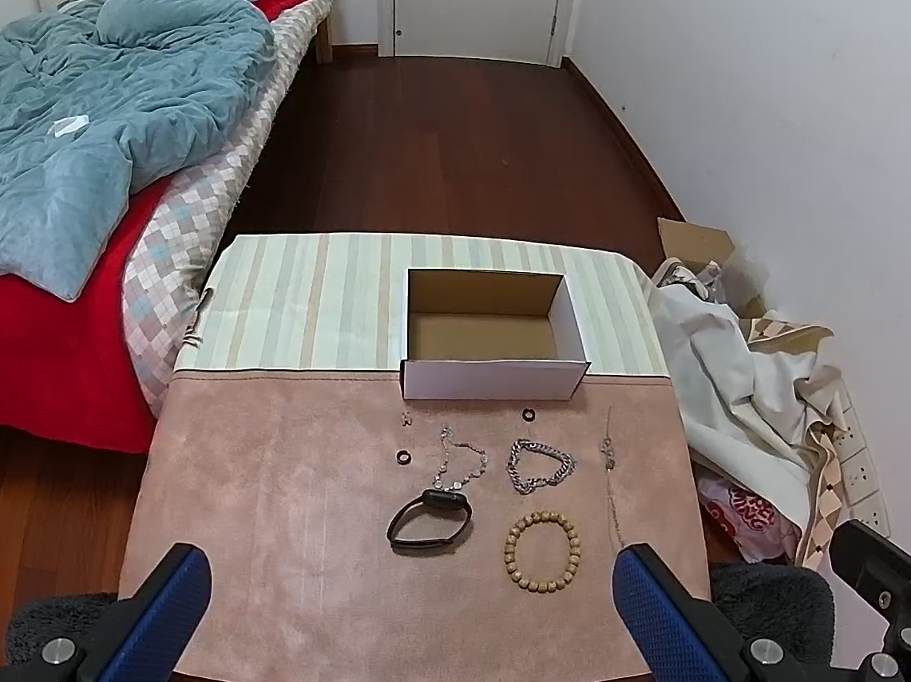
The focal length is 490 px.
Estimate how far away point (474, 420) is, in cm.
49.3
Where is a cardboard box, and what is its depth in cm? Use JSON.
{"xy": [483, 335], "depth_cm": 54.6}
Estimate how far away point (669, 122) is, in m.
1.247
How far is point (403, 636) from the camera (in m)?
0.385
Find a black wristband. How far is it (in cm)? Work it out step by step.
Position in the image: (434, 501)
Edge pixels: (392, 519), (471, 519)
Size in the image = 471 - 392 = 79 px
Real size ≈ 7.3 cm
Depth = focal length × real size / size in the image = 490 × 7.3 / 79 = 45.3 cm
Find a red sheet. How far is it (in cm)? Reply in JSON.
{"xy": [4, 353], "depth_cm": 55.7}
